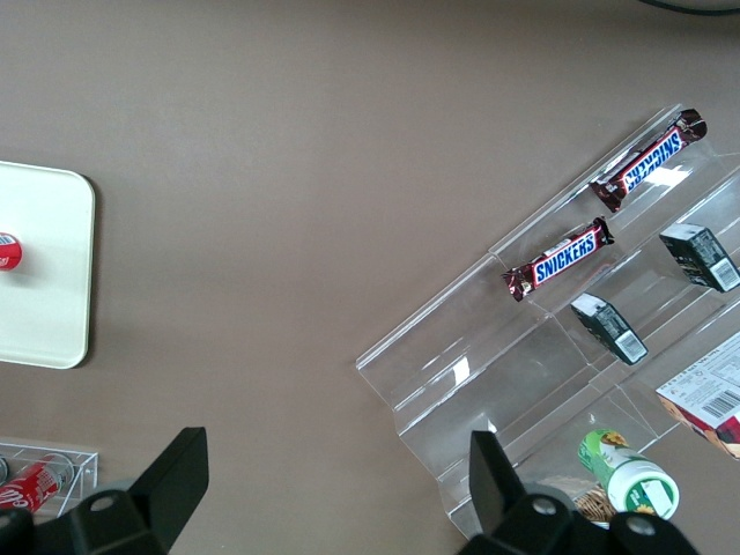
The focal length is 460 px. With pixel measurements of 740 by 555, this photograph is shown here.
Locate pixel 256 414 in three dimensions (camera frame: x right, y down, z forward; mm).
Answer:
(-166, 193, 631)

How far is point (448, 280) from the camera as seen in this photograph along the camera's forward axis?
604mm

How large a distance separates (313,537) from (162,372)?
31.3 cm

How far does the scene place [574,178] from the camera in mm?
586

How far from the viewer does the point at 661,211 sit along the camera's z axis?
56.2cm

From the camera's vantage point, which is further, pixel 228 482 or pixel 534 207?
pixel 228 482

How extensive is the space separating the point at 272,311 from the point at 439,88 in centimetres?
35.8

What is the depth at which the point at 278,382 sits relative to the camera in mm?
625

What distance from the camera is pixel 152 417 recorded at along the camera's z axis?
0.635 m

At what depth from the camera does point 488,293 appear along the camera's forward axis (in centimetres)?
59.7

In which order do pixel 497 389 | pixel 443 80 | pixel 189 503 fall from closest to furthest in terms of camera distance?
pixel 189 503
pixel 443 80
pixel 497 389

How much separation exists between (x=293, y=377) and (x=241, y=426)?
0.101 meters

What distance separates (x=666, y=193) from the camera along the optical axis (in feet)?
1.841

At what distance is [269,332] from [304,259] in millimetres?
110

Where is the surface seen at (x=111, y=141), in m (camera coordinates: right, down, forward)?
(-0.338, -0.169, 0.588)

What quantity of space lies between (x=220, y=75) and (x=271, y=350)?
0.357 m

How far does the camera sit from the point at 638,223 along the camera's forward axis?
568 mm

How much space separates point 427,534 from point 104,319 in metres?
0.535

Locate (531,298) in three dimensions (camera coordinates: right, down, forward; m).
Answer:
(0.195, 0.031, 0.579)

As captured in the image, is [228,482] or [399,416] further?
[228,482]

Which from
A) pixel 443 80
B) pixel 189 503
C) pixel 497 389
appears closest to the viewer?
pixel 189 503

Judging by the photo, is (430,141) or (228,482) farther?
(228,482)

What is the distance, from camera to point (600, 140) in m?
0.581
